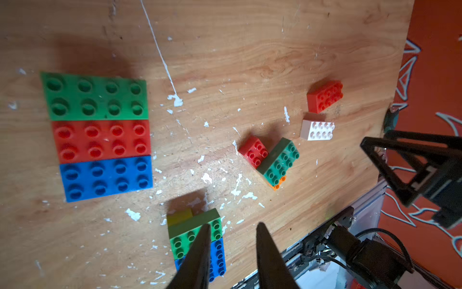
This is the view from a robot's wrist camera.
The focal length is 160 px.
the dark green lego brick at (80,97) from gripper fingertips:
14.2 centimetres
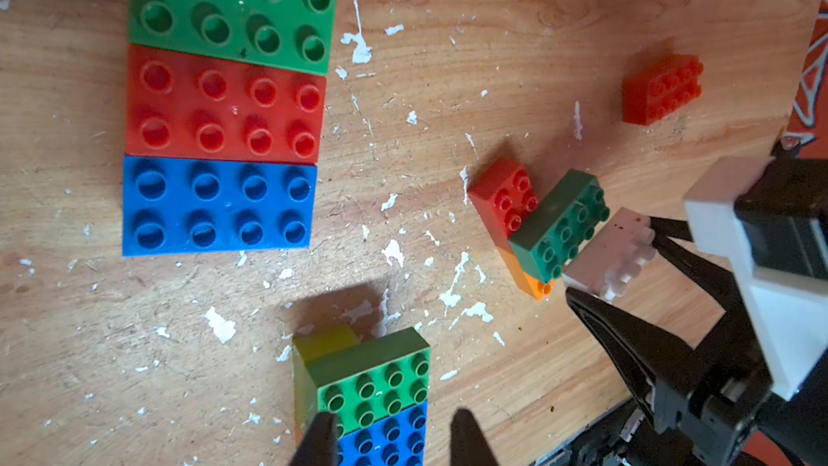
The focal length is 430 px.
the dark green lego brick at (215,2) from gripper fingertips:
12.7 centimetres
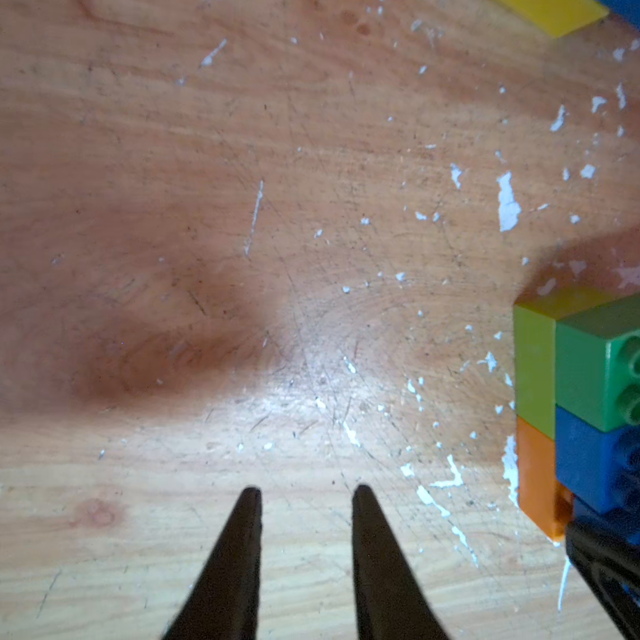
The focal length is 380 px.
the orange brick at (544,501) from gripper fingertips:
12.3 centimetres
